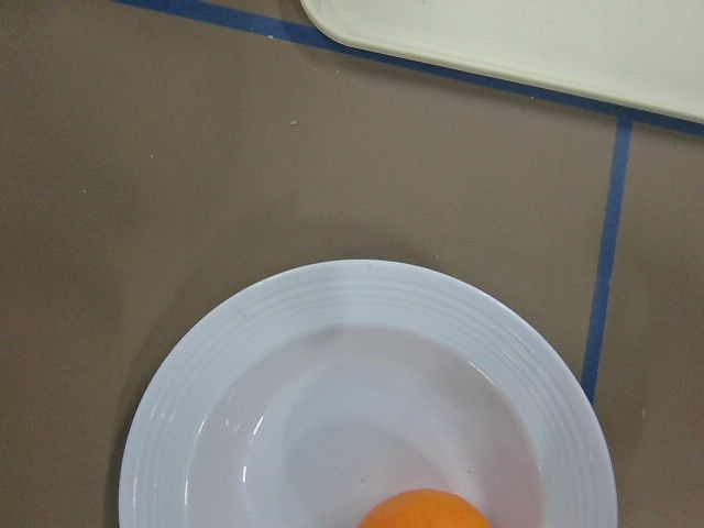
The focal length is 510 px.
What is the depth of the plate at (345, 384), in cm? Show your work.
True size ~ 22.7 cm
Edges: (144, 394), (582, 394)
Size in the image = 582 - 144 = 438 px
Depth = focal length * true size / size in the image = 510 * 22.7 / 438 = 26.4 cm
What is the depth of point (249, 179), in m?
0.274
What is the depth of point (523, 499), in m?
0.287
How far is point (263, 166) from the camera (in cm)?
27.5
